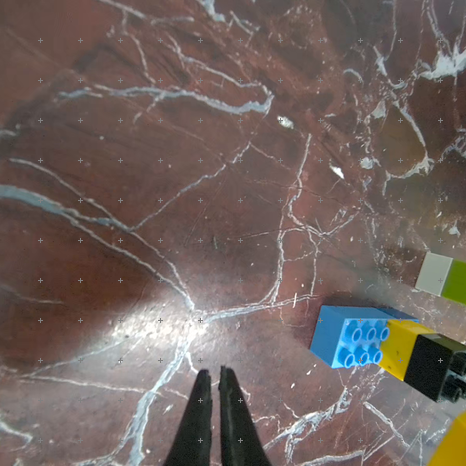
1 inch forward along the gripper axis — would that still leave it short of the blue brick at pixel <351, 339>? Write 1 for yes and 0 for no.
1
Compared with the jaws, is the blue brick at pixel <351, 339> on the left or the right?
Right.
